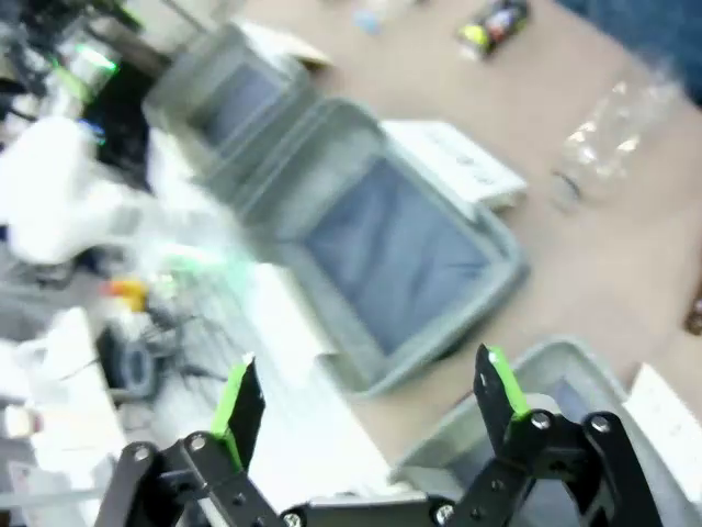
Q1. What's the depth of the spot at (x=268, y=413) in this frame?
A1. The camera is 68.3 cm from the spot at (x=268, y=413).

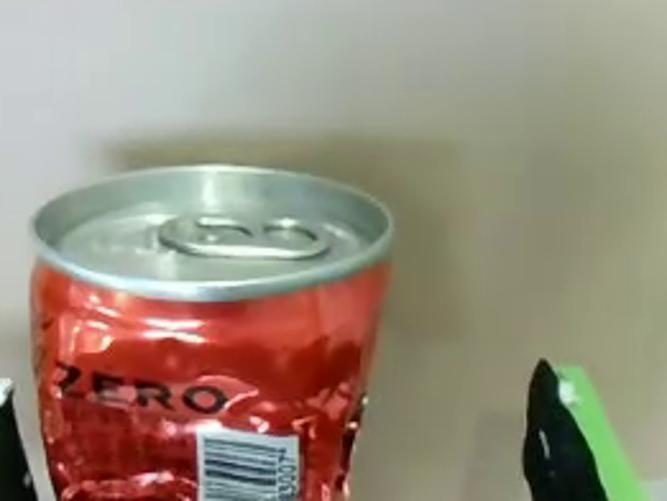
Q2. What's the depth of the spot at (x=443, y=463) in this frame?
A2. The camera is 17.4 cm from the spot at (x=443, y=463).

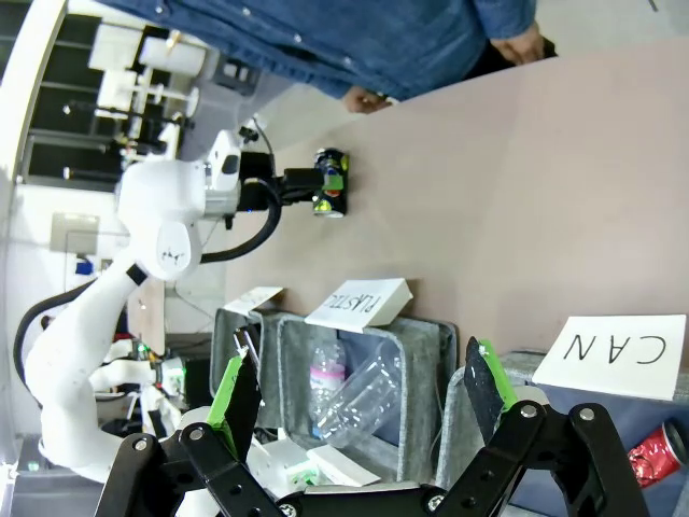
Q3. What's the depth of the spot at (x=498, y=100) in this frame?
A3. The camera is 43.6 cm from the spot at (x=498, y=100).

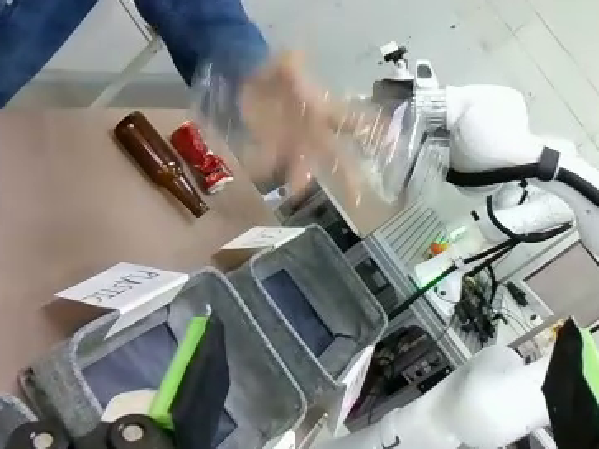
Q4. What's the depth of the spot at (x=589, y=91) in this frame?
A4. The camera is 292.3 cm from the spot at (x=589, y=91).

